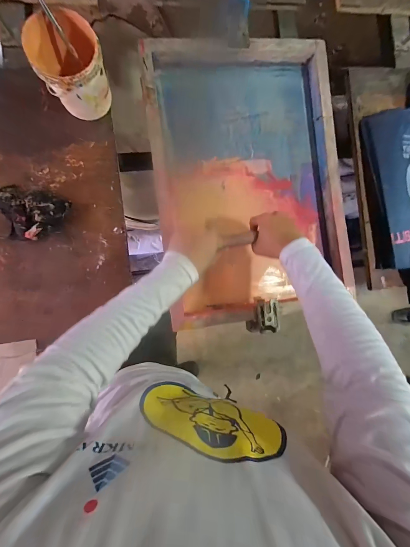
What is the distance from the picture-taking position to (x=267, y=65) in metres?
0.597

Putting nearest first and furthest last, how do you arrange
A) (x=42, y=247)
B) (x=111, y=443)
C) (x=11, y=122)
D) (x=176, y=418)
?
(x=111, y=443) → (x=176, y=418) → (x=42, y=247) → (x=11, y=122)

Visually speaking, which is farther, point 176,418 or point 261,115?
point 261,115

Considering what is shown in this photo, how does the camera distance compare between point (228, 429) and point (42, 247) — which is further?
point (42, 247)

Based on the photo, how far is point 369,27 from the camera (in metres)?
0.645

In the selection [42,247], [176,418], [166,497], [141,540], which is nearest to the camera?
[141,540]

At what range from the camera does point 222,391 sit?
1.366m

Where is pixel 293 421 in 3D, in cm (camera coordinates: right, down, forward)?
(56.7, 95.1, 148.5)

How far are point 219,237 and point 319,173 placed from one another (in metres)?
0.364

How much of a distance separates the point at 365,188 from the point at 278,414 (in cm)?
135.3

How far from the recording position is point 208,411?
347 millimetres

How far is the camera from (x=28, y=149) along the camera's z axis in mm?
583

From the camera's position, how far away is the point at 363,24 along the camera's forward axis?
25.58 inches

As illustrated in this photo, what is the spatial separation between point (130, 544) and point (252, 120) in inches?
28.97

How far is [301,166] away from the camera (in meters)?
0.602

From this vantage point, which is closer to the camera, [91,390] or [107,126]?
[91,390]

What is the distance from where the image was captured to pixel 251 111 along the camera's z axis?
23.14 inches

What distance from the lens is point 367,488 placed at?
23.6cm

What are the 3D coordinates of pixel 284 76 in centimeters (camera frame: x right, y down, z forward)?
(20.9, -51.8, 60.9)

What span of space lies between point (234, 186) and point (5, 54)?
2.001 feet

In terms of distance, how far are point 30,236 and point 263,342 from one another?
1.499 metres

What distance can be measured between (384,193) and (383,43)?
1.448ft

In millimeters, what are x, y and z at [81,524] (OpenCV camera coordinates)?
(-84, 170, 157)
